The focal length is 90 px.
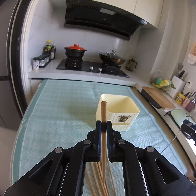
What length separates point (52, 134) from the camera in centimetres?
33.2

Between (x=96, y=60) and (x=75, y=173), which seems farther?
(x=96, y=60)

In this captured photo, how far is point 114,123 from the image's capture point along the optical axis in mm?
371

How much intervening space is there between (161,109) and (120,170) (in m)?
0.53

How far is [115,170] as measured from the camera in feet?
0.84

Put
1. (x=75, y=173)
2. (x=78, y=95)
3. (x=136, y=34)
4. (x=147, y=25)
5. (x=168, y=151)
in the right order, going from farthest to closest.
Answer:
(x=136, y=34) → (x=147, y=25) → (x=78, y=95) → (x=168, y=151) → (x=75, y=173)

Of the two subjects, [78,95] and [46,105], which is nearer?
[46,105]

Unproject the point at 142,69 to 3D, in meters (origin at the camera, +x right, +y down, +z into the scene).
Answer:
(0.581, -0.382, 1.101)

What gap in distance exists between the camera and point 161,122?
0.54m

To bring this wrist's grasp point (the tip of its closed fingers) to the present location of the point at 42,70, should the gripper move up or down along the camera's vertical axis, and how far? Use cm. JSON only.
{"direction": "up", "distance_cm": 27.9}

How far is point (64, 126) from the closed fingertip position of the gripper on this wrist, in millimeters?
309

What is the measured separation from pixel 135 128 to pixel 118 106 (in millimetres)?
158

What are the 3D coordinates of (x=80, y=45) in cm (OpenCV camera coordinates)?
(-24.4, -69.8, 108.2)

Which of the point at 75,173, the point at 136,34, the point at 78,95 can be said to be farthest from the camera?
the point at 136,34

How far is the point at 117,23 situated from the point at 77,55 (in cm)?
63.8

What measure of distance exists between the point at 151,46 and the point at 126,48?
403 millimetres

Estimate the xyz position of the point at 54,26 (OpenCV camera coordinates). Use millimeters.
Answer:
(-569, -918, 834)

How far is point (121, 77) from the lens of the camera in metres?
0.90

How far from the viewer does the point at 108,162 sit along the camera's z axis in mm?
259

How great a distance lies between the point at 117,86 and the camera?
83.2cm

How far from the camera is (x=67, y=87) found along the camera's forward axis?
2.124 feet

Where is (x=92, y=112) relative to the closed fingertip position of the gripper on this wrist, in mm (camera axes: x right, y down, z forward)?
(-38, 41, 366)

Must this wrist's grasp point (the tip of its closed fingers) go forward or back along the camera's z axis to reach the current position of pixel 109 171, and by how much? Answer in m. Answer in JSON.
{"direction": "forward", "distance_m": 0.121}

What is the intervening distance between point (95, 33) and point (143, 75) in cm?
84.1

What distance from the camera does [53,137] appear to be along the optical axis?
0.32 meters

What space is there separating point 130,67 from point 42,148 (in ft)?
4.54

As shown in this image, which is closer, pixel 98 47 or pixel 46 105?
pixel 46 105
